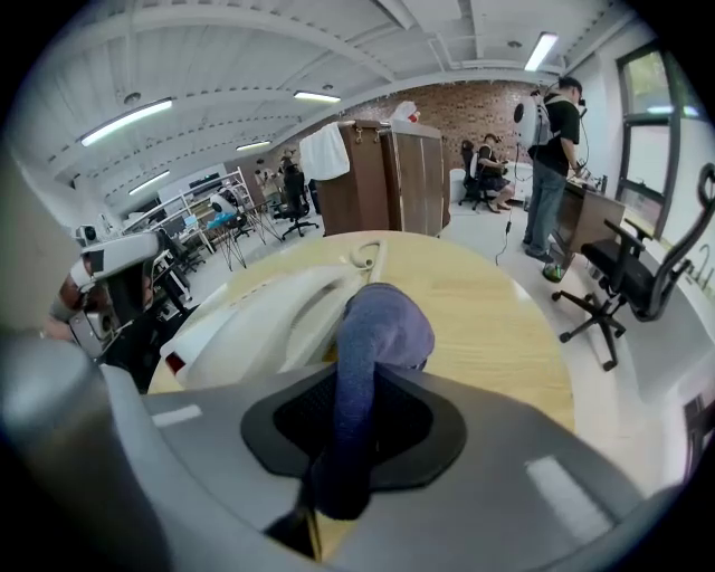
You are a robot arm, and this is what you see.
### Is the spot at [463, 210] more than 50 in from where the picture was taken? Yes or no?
Yes

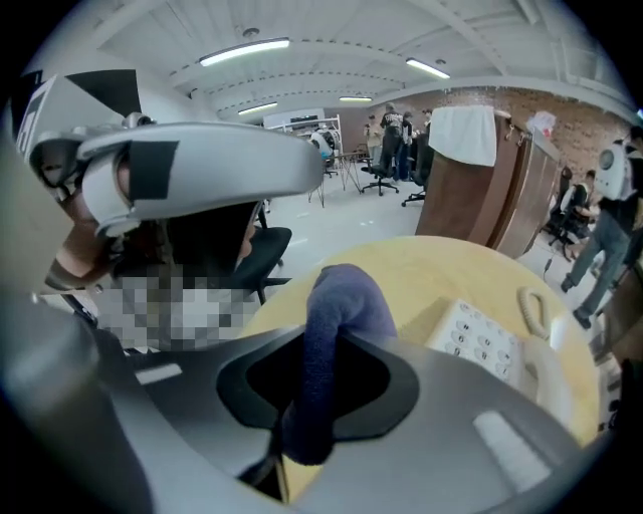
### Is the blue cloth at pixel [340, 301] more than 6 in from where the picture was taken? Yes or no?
No

